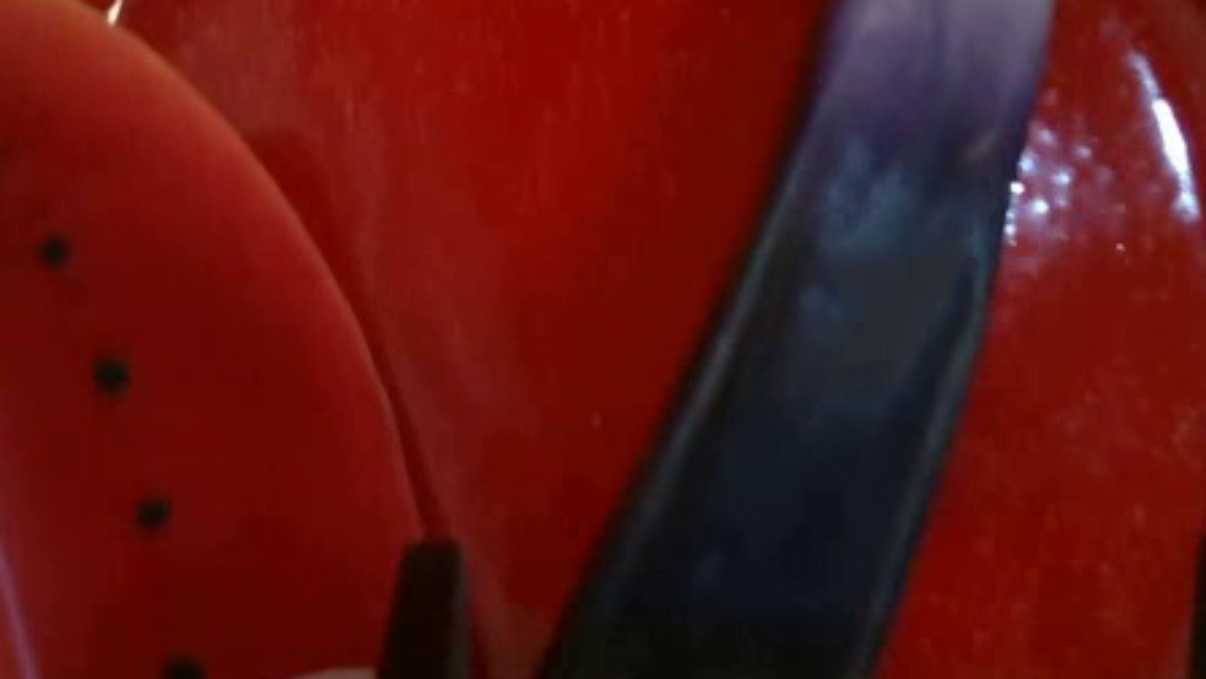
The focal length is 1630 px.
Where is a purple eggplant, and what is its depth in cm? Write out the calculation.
Position in the image: (845, 385)
Endpoints: (756, 236), (984, 329)
Apparent size = sqrt((984 - 756)**2 + (329 - 236)**2) = 246 px
Actual size ~ 3.1 cm
Distance from the camera = focal length * actual size / apparent size = 1630 * 3.1 / 246 = 20.5 cm
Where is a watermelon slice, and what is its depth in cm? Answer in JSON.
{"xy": [90, 385], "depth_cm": 19.3}
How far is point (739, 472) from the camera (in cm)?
20.8
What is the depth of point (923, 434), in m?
0.208
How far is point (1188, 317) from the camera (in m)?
0.234
